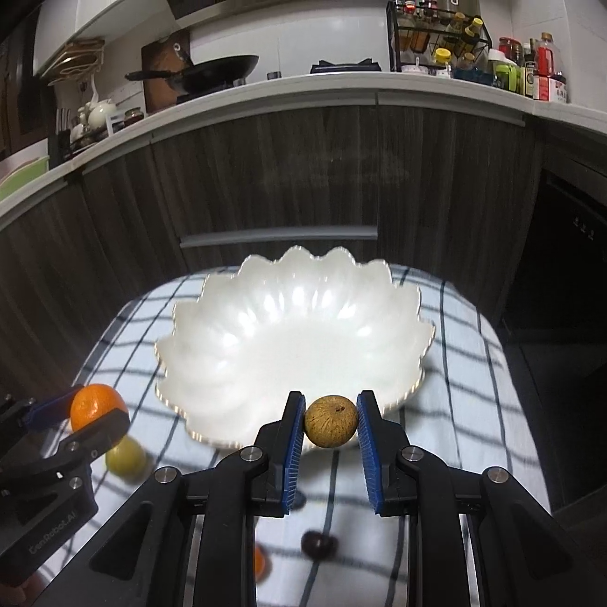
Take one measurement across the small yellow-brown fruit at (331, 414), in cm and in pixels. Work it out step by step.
True span ~ 2.1 cm
Opposite edges: (331, 395), (331, 448)
Apparent span = 448 - 395 = 53 px
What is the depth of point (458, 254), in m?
0.710
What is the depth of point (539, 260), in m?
0.549
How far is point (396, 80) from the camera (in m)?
0.421
